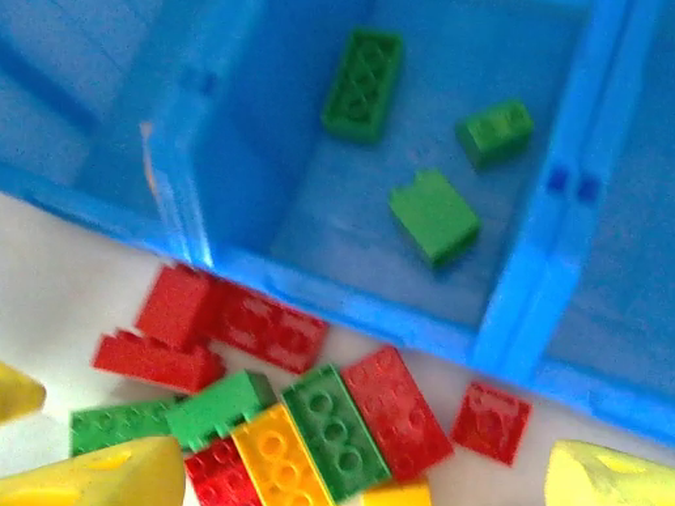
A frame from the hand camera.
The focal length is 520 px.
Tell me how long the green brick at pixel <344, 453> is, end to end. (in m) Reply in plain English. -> It's about 0.063 m long.
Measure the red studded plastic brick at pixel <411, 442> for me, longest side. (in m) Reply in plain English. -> That's around 0.062 m.
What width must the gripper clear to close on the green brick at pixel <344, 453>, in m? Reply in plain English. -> My estimate is 0.030 m.
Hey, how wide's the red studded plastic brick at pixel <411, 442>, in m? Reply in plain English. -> 0.031 m wide.
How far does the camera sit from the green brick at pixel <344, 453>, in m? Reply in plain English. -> 0.255 m from the camera.
